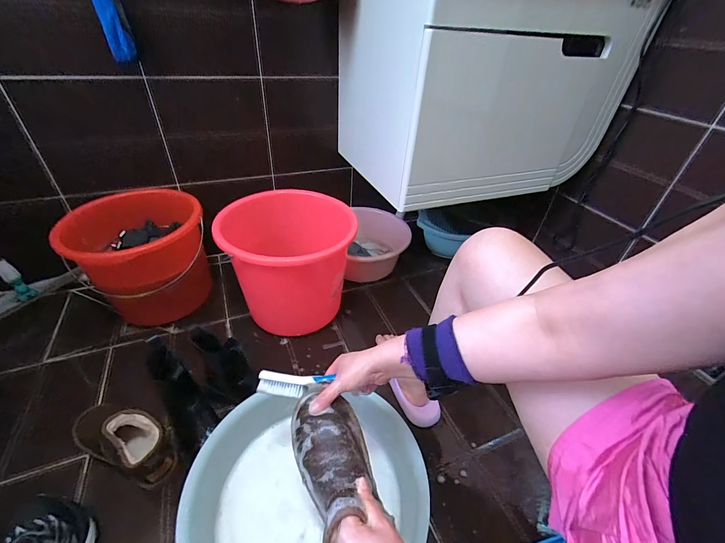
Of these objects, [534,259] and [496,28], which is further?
[496,28]

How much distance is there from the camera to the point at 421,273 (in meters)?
1.216

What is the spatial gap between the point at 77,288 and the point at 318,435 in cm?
109.1

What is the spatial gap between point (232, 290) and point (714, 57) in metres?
1.464

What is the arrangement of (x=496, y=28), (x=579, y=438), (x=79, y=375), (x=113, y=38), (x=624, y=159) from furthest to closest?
(x=624, y=159) > (x=79, y=375) > (x=113, y=38) > (x=496, y=28) > (x=579, y=438)

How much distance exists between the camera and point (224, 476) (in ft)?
1.956

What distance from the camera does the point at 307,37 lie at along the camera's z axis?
0.944 m

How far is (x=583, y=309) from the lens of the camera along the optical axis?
30.3cm

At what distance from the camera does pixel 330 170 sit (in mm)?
1228

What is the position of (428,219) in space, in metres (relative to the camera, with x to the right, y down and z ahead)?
(0.255, -0.199, 1.252)

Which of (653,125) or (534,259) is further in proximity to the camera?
(653,125)

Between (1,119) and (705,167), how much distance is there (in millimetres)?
1803

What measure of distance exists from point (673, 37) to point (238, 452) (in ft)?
4.485

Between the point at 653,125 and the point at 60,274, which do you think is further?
the point at 60,274

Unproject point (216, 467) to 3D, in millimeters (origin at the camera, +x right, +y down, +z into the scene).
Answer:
(-266, 356, 592)

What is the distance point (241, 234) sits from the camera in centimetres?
80.6

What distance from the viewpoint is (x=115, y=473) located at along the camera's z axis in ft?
2.210

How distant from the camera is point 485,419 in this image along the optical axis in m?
0.882

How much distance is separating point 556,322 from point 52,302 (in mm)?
1361

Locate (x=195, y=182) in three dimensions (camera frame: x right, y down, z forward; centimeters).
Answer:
(-55.1, -29.3, 107.3)

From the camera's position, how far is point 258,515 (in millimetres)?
567

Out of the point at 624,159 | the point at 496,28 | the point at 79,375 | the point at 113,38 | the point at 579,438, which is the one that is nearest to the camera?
the point at 579,438

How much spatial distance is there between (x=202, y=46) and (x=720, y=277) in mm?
1326
